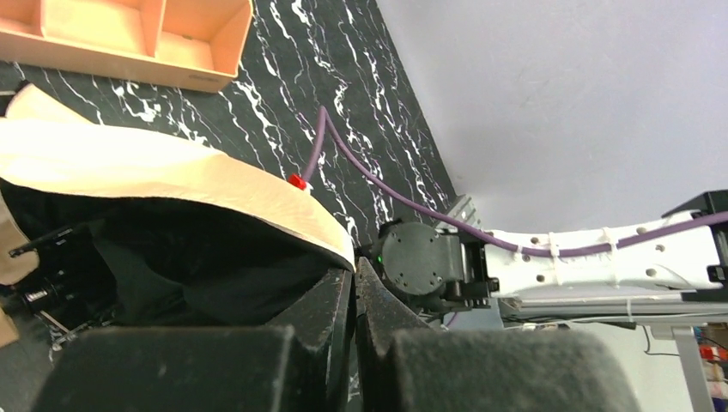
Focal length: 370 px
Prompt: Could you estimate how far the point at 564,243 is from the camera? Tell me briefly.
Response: 33.8 centimetres from the camera.

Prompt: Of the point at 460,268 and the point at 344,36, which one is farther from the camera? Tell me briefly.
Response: The point at 344,36, by depth.

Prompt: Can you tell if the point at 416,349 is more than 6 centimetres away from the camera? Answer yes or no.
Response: No.

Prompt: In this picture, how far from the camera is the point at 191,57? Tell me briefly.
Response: About 40.3 centimetres.

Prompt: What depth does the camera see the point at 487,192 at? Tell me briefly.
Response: Close to 80.0 centimetres.

